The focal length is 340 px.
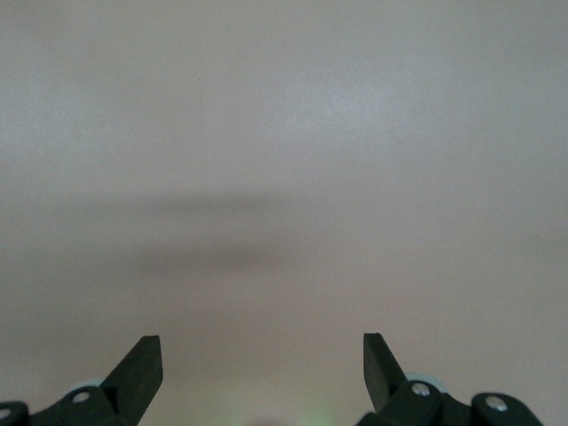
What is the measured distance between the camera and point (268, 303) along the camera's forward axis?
622 millimetres

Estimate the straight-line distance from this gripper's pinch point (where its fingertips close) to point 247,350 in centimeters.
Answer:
51.9

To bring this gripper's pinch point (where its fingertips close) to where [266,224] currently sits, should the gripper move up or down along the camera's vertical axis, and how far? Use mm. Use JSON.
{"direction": "up", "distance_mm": 43}

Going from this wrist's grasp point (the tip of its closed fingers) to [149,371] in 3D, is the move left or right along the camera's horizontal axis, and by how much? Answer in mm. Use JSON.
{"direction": "left", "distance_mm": 44}

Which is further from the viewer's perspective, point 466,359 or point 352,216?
point 466,359

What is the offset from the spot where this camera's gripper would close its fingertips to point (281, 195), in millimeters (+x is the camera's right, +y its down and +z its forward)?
(3, -91, 420)

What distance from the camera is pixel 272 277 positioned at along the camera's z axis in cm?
61.2

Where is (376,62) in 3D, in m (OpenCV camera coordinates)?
(0.142, -0.239, 0.537)

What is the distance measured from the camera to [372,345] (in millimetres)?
141

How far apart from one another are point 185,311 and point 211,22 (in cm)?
49.4

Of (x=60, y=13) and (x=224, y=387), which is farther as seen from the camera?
(x=224, y=387)

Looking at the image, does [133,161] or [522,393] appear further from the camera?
[522,393]

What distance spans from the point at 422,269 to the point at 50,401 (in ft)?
2.50

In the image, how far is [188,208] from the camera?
0.59 m

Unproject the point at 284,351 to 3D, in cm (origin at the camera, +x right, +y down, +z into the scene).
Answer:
(-0.3, 25.7, 64.0)

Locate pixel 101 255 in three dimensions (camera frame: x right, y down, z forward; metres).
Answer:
(-0.332, 0.073, 0.613)

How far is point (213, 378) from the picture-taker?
25.78 inches

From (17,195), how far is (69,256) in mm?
137

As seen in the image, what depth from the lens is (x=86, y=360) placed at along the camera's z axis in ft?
2.15

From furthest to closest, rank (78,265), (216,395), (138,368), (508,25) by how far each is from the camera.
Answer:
(216,395) → (78,265) → (508,25) → (138,368)

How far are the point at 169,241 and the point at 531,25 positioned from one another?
67.5 cm

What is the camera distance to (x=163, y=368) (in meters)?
0.65

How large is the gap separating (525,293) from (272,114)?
543 millimetres

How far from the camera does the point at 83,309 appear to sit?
0.63 metres

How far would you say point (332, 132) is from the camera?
0.56 metres

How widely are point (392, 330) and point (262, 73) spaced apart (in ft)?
1.65

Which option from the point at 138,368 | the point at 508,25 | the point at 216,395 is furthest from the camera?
the point at 216,395
